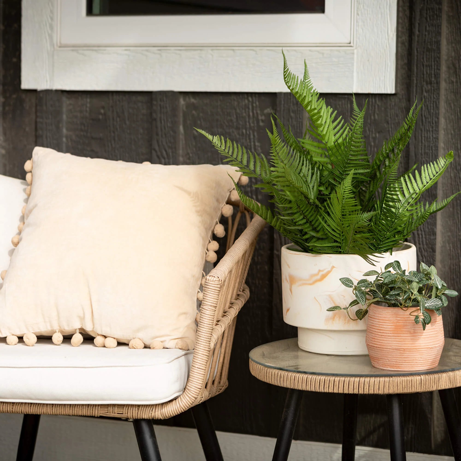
<question>For my lab report, what is the width of the ribbed terracotta pot located at (403, 340) in metres?</question>
<answer>0.13 m</answer>
<question>Hey, how wide's the white ceramic planter located at (328, 292) in metres?</question>
<answer>0.24 m</answer>
<question>Give me the width of the chair armrest located at (220, 319), please. I need it in metres.</question>
<answer>0.07 m</answer>
<question>Compute the depth of the ribbed terracotta pot located at (403, 340) in camera coordinates. I need it in metres.</question>
<answer>1.44 m</answer>
<question>Let me know the length of the faux fittonia plant located at (399, 292). I need it in metres.</question>
<answer>0.23 m</answer>
